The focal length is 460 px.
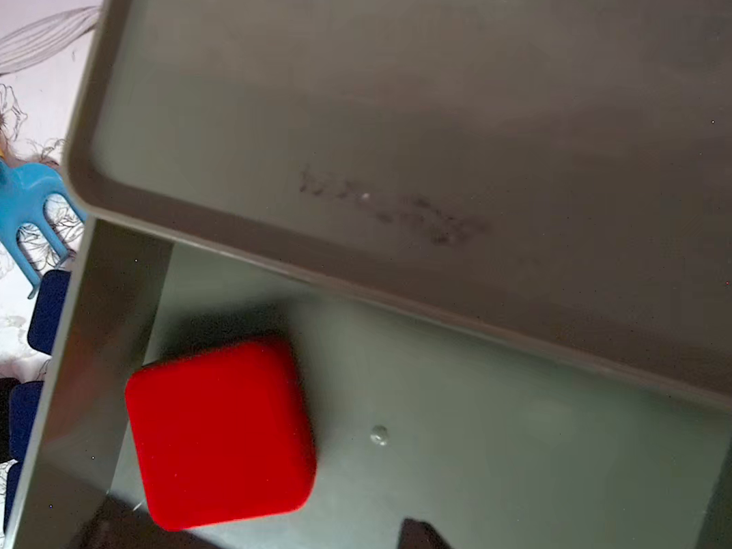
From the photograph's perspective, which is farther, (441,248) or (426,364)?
(426,364)

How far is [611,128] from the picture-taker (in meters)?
0.11

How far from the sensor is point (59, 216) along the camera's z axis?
0.32 m

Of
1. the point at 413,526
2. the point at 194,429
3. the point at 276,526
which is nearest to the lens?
the point at 413,526

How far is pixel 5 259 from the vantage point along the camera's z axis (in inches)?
12.36

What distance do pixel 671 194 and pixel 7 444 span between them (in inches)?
15.33

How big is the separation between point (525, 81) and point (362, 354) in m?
0.09

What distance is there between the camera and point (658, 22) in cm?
11.3

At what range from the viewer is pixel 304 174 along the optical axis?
4.35 inches

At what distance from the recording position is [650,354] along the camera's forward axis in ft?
0.35

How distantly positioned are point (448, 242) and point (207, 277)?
9.7 centimetres

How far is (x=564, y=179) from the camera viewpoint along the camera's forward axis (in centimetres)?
11.1

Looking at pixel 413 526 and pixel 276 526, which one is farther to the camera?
pixel 276 526

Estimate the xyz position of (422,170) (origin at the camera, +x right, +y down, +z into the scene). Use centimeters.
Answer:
(1.1, -2.2, 11.1)

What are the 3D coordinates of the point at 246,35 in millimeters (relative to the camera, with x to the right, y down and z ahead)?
(-31, -56, 113)

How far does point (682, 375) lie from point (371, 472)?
9.5 centimetres

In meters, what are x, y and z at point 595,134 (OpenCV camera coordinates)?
(0.045, -0.027, 0.111)

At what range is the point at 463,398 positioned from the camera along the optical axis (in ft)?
0.55

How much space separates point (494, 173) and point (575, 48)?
0.03 metres

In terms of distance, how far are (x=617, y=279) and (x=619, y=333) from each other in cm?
1.0

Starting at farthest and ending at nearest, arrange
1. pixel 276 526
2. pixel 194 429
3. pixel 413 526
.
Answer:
pixel 276 526 > pixel 194 429 > pixel 413 526

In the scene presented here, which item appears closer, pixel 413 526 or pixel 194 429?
pixel 413 526

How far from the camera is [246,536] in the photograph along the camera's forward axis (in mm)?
164
